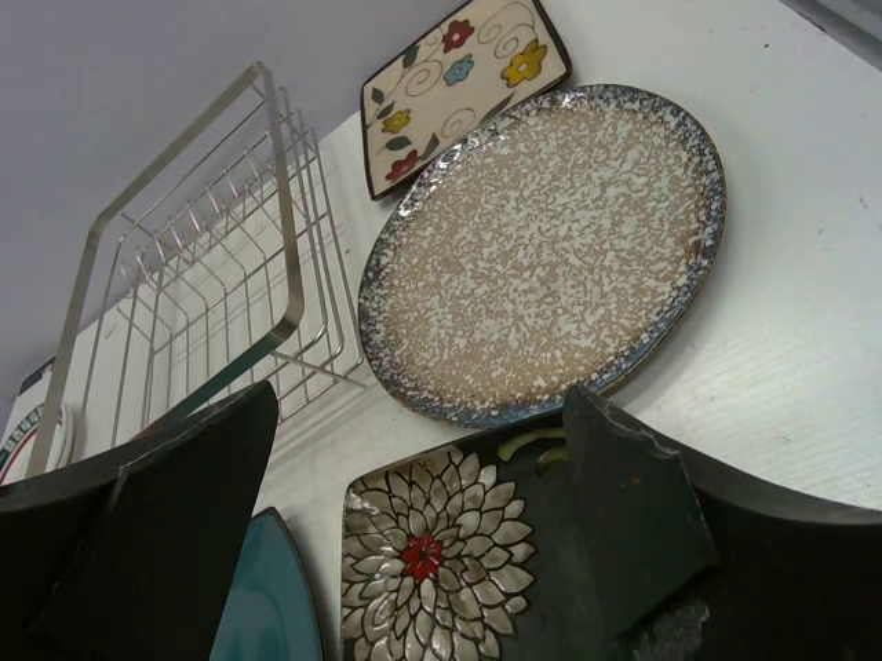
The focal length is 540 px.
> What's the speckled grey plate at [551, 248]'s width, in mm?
I'd put it at 266 mm.
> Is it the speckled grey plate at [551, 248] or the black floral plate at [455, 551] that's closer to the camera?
The closer one is the black floral plate.
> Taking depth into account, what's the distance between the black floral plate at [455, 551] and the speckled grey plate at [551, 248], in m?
My estimate is 0.207 m.
